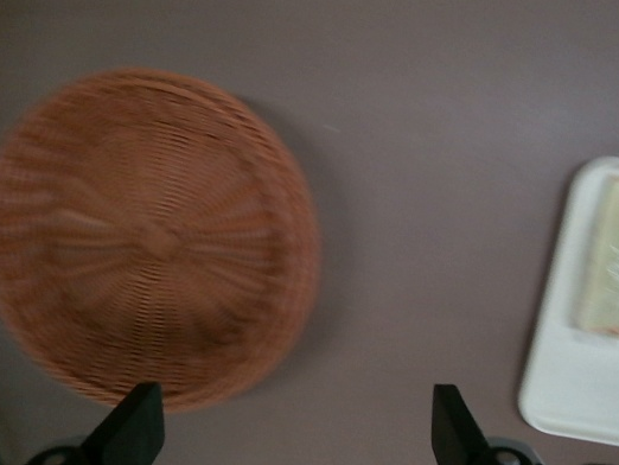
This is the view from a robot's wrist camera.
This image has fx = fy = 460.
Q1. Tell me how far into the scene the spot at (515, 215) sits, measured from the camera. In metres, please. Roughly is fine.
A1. 0.42 m

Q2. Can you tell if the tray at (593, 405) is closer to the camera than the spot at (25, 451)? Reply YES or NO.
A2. YES

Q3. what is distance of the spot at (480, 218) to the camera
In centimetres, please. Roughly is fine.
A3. 42 cm

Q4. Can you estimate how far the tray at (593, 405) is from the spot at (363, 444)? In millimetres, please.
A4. 227 mm

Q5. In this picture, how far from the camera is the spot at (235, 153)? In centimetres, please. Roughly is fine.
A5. 41 cm

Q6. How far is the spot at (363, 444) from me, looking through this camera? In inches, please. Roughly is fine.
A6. 18 in

